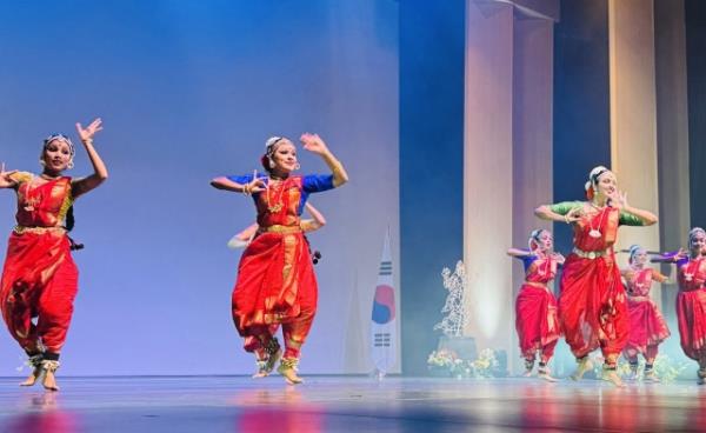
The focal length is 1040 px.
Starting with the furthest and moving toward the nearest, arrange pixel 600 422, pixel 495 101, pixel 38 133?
pixel 495 101 → pixel 38 133 → pixel 600 422

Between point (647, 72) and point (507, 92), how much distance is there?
1.45 meters

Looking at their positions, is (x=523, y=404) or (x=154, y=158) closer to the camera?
(x=523, y=404)

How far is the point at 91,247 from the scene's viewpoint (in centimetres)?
888

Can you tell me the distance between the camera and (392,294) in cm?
1070

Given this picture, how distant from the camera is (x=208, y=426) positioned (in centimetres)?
210

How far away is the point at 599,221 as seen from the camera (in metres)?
5.92

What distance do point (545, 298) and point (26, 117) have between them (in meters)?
4.60

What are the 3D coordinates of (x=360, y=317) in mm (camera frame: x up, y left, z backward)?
(-1019, -78, -10586)

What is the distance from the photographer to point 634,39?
985 cm

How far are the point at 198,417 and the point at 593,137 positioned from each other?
808cm

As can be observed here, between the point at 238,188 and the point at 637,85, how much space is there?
5.75m

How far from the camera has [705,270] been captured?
24.2ft

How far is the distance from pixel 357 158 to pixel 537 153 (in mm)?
1850

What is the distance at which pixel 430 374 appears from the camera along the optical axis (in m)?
10.4

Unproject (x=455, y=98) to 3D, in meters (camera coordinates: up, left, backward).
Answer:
(1.24, -1.08, -10.95)

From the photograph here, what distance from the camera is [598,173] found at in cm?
605

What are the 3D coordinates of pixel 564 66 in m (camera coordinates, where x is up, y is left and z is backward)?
(1.50, -2.11, -10.45)

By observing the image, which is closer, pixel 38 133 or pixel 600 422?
pixel 600 422

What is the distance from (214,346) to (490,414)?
7.12m

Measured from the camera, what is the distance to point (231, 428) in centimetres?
203

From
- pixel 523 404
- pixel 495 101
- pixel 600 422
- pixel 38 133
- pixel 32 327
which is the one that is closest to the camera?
pixel 600 422
